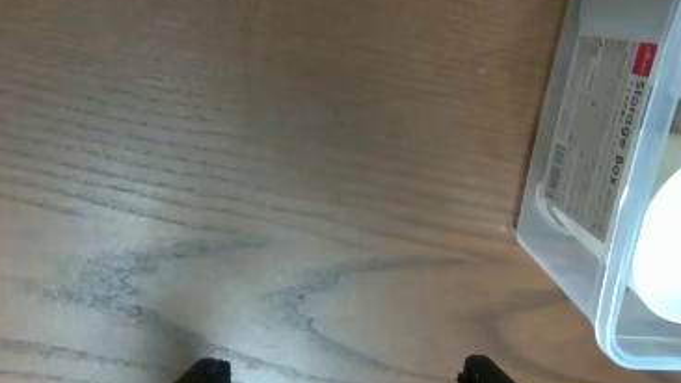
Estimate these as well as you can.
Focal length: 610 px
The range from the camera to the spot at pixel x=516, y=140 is 30.9 cm.
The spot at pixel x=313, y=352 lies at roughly 32.4 cm from the camera.
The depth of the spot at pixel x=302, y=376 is 32.7 cm.
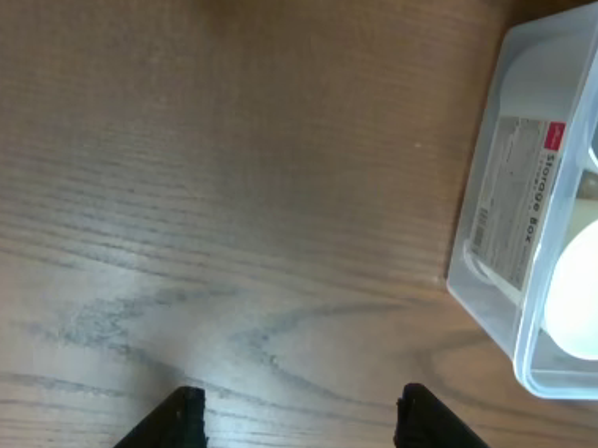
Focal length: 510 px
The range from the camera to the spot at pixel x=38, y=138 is 25.5 cm.
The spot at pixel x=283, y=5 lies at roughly 26.2 cm from the camera.
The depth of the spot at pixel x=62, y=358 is 28.8 cm.
